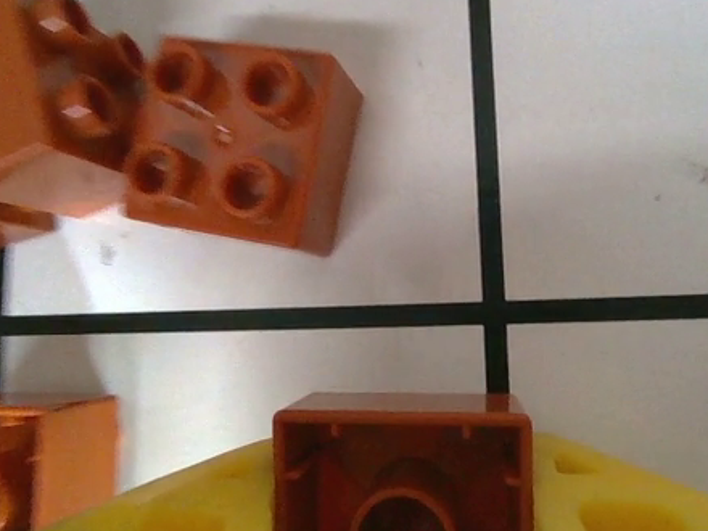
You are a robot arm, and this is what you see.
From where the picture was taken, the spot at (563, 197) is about 4 inches away.
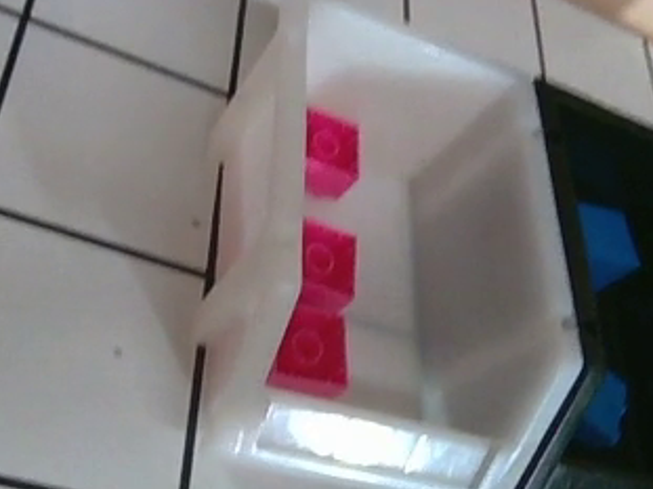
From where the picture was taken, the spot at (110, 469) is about 11 inches away.
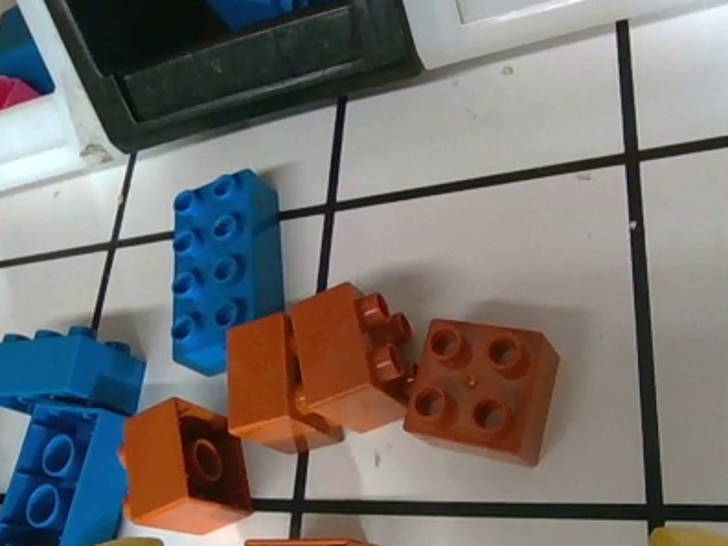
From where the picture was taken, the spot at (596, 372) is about 7 inches away.
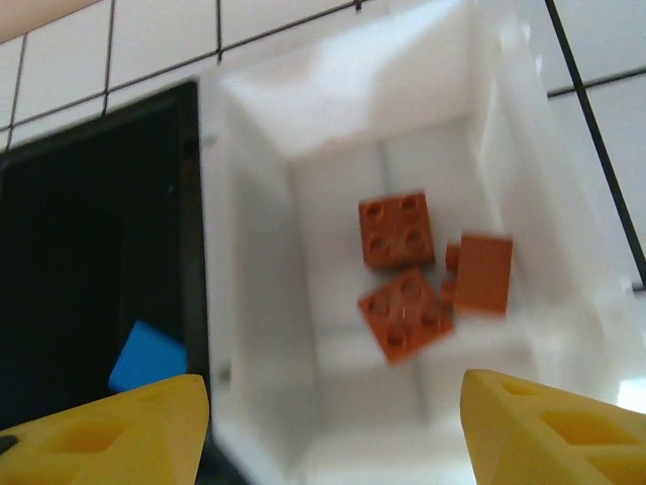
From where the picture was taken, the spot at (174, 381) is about 3 inches away.
